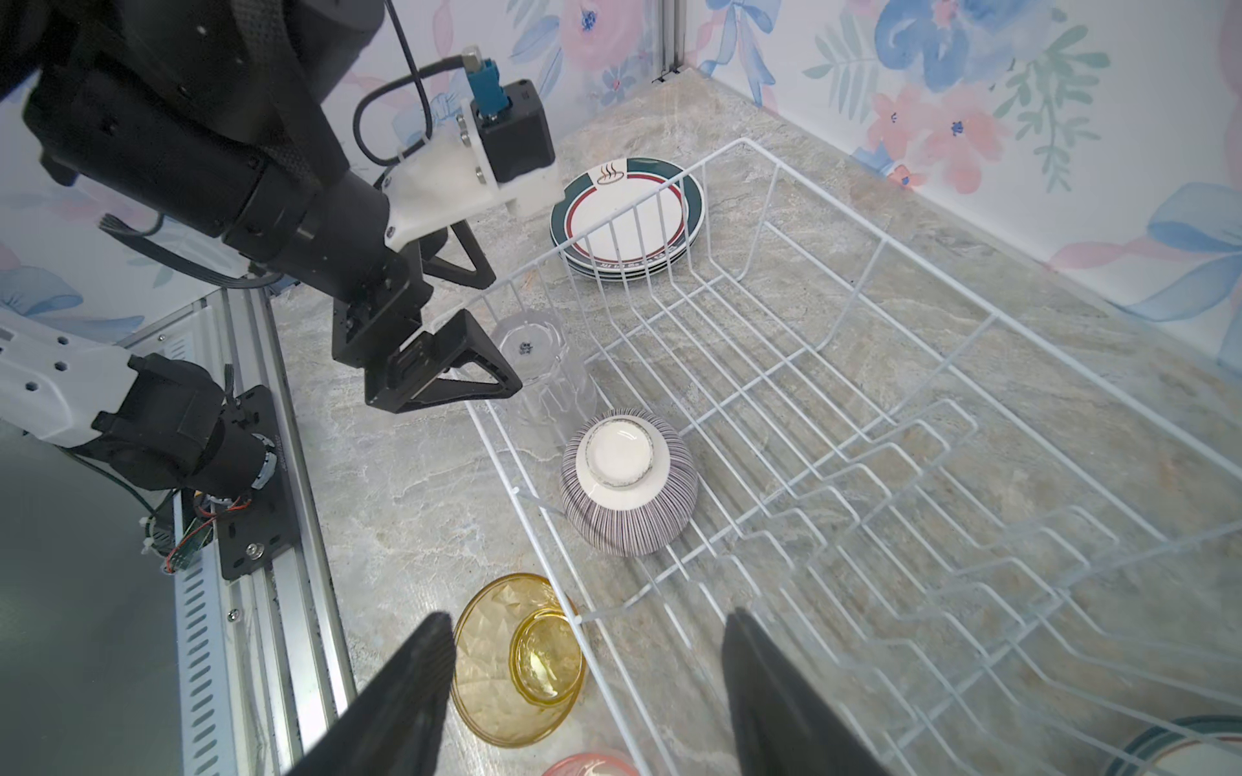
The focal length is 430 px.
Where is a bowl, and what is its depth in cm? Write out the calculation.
Pixel: (627, 464)
Edge pixels: (574, 525), (682, 440)
Span in pixels = √((682 − 574)² + (525 − 440)²) = 137 px
Actual span ≈ 10.0 cm
Depth = focal length × actual span / span in pixels = 430 × 10.0 / 137 = 31.4 cm
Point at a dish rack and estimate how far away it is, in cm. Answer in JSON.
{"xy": [964, 524], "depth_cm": 32.8}
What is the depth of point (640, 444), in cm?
30.8
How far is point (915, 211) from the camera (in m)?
0.475
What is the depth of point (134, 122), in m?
0.149
